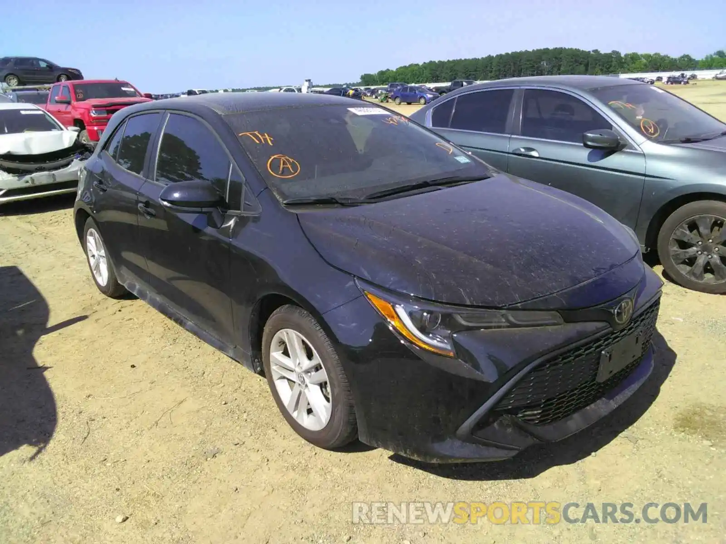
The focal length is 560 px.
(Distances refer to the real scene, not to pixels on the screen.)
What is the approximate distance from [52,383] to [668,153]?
4.86m

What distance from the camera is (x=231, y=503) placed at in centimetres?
253

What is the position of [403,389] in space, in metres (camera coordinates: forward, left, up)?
(2.26, -0.16, -0.47)

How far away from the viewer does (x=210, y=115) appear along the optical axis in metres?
3.35

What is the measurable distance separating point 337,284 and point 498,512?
3.88 feet

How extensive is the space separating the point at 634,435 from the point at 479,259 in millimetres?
1249

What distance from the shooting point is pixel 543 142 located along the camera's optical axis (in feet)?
17.5

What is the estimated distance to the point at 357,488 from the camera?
8.41ft

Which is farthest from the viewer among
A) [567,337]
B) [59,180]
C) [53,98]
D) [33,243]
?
[53,98]

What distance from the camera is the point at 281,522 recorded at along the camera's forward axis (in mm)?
2410

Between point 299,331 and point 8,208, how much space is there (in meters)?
8.69

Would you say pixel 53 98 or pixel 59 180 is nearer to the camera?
pixel 59 180

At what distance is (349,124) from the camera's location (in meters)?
3.61

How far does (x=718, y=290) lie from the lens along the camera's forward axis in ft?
14.1

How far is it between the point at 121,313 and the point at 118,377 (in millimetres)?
1119

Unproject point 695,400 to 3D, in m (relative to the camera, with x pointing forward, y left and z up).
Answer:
(3.03, -1.79, -0.69)

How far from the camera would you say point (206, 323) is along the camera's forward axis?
3391 mm

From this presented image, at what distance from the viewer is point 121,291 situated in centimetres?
480

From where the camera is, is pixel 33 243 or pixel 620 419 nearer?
pixel 620 419

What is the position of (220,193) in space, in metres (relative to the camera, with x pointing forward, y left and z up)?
(3.05, 0.77, 0.43)

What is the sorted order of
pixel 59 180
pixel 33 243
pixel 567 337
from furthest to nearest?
pixel 59 180, pixel 33 243, pixel 567 337

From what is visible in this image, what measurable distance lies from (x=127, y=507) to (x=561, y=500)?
193cm

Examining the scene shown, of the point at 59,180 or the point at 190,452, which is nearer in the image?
the point at 190,452
